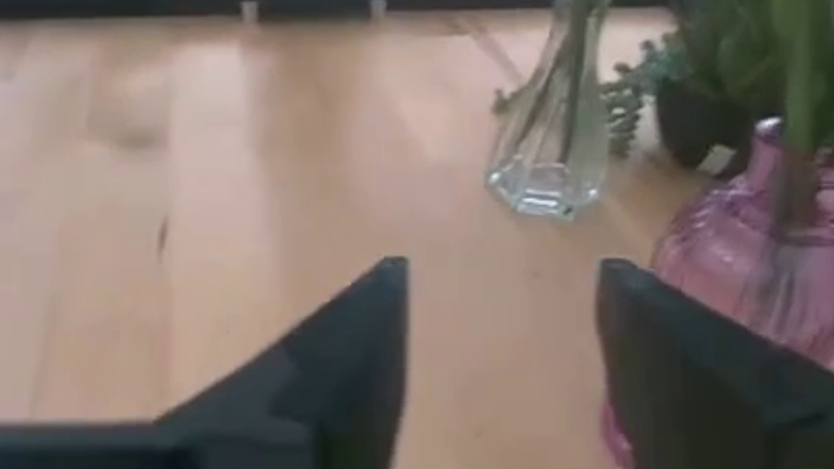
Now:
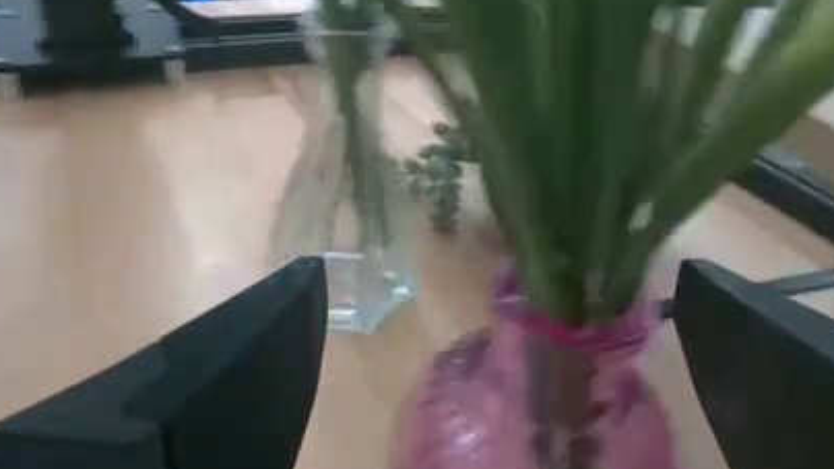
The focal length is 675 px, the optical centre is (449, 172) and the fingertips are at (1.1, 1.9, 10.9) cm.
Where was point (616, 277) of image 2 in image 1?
out of view
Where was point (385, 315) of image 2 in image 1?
[580, 209]
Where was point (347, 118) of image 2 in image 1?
[578, 47]
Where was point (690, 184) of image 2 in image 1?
out of view
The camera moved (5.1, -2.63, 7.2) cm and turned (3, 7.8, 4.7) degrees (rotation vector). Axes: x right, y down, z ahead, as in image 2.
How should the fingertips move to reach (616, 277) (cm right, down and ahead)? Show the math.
Match in image 1: out of view, so can't triangulate
Estimated depth ~ 10.2 cm
Right of the camera = (x - centre x) * depth / focal length = (616 - 449) * 10.2 / 675 = 2.5 cm
Down from the camera = (y - centre y) * depth / focal length = (277 - 172) * 10.2 / 675 = 1.6 cm
Offset = (right, down, depth) - fingertips = (2.5, 1.6, 10.2) - (1.1, 1.9, 10.9) = (1.4, -0.3, -0.7) cm
Between the fingers? yes
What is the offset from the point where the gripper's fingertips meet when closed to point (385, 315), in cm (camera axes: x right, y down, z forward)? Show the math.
Match in image 1: (580, 209)
Lens distortion: small
With the camera's turn undone = (580, 209) rotated by (-3, -7.8, -4.7) degrees = (491, 237)
Shift in x = 491 - 385 = 106 px
Pixels from centre = 491 - 449 = 42 px
Depth = (focal length * move right - pixels from centre * move ahead) / shift = (675 * 5.1 - 42 * 7.2) / 106 = (3442.5 - 302.4) / 106 = 3140.1 / 106 = 29.6 cm
Right of the camera = (x - centre x) * depth / focal length = (385 - 449) * 29.6 / 675 = -2.8 cm
Down from the camera = (y - centre y) * depth / focal length = (315 - 172) * 29.6 / 675 = 6.3 cm
Offset = (right, down, depth) - fingertips = (-2.8, 6.3, 29.6) - (1.1, 1.9, 10.9) = (-3.9, 4.4, 18.7) cm
Between the fingers? no
